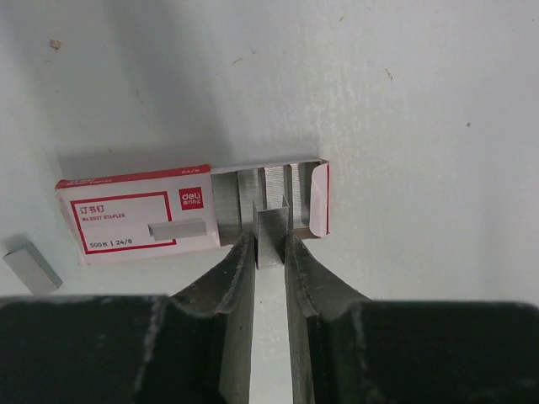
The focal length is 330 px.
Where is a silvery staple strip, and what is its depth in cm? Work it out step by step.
Pixel: (27, 261)
Edge pixels: (16, 250), (51, 291)
Size in pixels = √((51 − 16)² + (291 − 250)²) = 54 px
Physical size ≈ 2.6 cm
Distance = focal length × physical size / size in pixels = 330 × 2.6 / 54 = 15.9 cm
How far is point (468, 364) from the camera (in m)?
0.03
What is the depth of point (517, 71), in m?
0.15
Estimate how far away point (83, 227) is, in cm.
14.7
